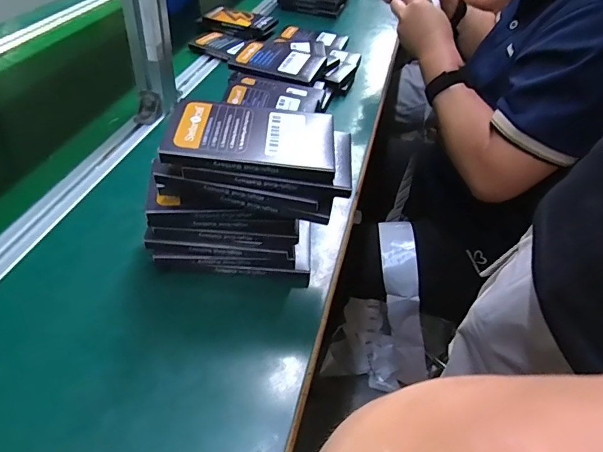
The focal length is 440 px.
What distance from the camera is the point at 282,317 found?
40.8cm

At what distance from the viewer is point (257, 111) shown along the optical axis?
37.8cm

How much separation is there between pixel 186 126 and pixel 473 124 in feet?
1.397

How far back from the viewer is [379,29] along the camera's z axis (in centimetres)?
127.8

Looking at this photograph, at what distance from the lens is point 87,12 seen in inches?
34.96

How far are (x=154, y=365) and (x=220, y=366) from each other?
0.054m

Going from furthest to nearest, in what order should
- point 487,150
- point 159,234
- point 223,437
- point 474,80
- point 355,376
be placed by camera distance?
point 355,376 > point 474,80 > point 487,150 > point 159,234 > point 223,437

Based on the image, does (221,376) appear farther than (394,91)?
No

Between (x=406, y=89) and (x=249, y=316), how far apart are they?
1047mm

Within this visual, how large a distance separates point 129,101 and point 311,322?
1.460 ft

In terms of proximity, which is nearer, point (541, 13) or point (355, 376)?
point (541, 13)

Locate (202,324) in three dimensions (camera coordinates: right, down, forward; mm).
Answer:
(-91, 89, 393)

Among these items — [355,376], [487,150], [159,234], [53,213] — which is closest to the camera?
[159,234]

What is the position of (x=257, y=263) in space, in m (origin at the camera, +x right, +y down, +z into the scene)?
(-0.043, 0.037, 0.424)

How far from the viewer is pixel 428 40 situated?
2.149 feet

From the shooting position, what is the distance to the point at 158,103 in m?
0.628

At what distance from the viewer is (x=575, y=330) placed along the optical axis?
28.8 centimetres

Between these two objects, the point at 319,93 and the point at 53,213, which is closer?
the point at 53,213

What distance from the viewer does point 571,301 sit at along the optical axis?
29.3 centimetres

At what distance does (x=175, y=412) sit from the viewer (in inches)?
13.20

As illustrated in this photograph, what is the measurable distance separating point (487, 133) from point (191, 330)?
0.463 m

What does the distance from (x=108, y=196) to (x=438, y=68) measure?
499 millimetres

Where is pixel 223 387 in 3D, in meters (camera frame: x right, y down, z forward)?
(-0.065, 0.135, 0.360)
